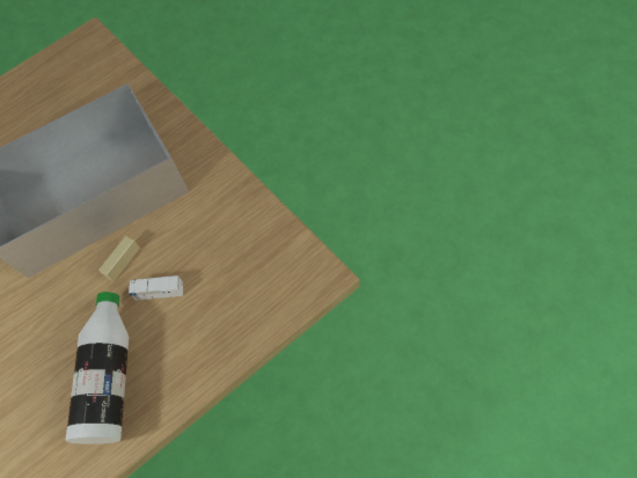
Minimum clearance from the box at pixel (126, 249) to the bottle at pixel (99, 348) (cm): 3.5
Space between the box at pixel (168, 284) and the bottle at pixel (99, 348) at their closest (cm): 1.2
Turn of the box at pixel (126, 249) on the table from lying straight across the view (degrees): 60
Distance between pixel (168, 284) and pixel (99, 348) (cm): 12.3
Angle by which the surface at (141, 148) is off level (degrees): 0
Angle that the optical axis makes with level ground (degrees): 62
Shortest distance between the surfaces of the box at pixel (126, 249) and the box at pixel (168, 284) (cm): 3.5
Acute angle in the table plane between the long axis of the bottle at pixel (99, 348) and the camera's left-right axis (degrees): 85
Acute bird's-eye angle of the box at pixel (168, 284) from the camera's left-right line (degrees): 5
